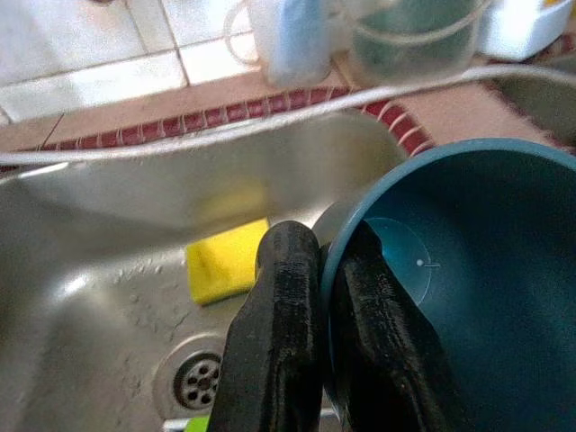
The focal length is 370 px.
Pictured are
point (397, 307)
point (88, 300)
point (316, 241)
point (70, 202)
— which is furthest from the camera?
point (88, 300)

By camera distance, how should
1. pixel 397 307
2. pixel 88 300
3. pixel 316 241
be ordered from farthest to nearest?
1. pixel 88 300
2. pixel 316 241
3. pixel 397 307

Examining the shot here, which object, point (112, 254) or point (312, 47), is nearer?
point (312, 47)

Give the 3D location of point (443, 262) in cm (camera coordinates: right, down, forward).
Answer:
(6.3, 2.0, 14.9)

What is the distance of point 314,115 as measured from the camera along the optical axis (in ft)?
0.981

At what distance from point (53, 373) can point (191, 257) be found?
16.4 centimetres

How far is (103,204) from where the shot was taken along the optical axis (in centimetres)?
35.1

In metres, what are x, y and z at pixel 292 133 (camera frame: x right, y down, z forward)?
(0.002, -0.070, 0.313)

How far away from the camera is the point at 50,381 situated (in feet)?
1.085

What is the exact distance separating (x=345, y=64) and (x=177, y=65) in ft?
0.551

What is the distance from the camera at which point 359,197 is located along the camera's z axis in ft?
0.249

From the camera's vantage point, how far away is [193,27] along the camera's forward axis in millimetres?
340

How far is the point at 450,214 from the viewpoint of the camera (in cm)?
13.4

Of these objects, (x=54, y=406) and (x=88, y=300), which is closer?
(x=54, y=406)

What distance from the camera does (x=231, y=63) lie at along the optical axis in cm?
36.3

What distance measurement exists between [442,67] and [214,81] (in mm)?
217

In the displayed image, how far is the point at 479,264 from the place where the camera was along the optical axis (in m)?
0.133

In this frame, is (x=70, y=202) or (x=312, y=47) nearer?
(x=312, y=47)

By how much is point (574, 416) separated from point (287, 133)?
26.2 centimetres

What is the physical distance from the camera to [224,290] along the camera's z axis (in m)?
0.354

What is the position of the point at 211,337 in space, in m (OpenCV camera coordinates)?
(-0.075, 0.118, 0.344)

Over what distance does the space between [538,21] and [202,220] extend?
342mm

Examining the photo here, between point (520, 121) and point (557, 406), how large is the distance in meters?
0.209
